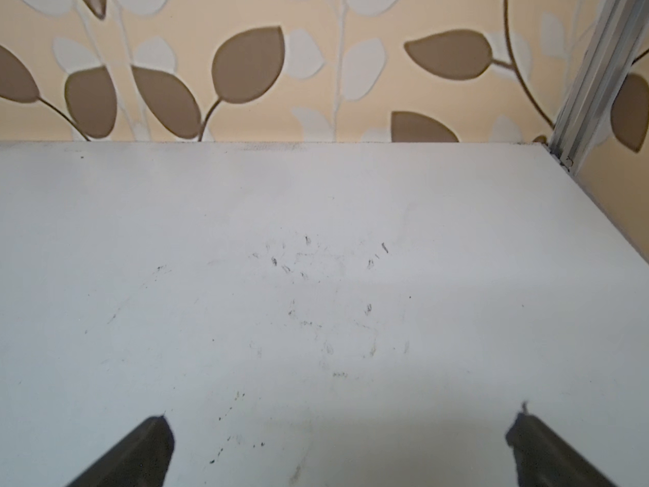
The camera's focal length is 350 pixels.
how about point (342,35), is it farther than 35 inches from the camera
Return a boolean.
false

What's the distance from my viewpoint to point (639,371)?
9 inches

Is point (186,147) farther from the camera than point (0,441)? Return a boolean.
true

